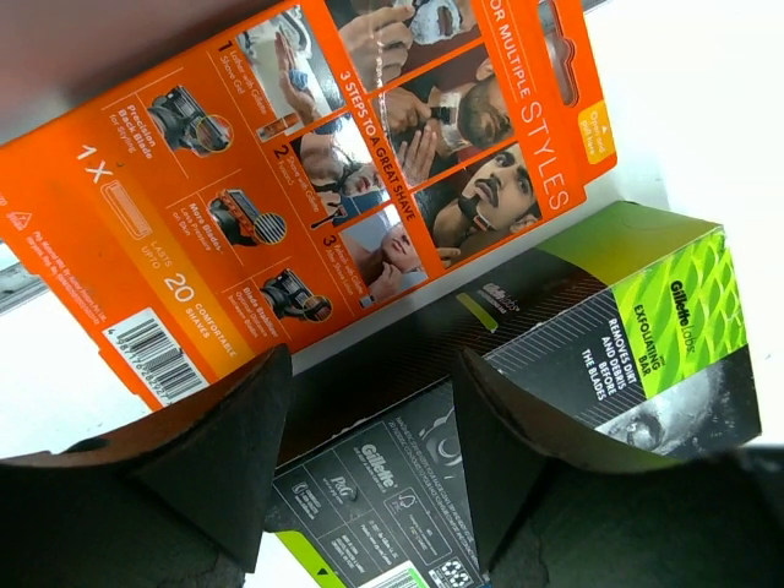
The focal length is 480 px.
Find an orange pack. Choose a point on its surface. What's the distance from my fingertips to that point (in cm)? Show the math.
Where the fingertips would meet: at (373, 355), depth ≈ 14.9 cm
Orange pack: at (300, 170), depth ≈ 14.9 cm
Ahead = object depth − fingertip depth = 14.9 − 14.9 = 0.0 cm
Right of the fingertips ≈ -2.3 cm
Down from the fingertips ≈ -5.7 cm
Distance = √(ahead² + right² + down²) = √(0.0² + (-2.3)² + (-5.7)²) = 6.1 cm
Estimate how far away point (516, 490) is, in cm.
7.6
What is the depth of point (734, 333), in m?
0.17
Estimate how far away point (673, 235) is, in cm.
16.1
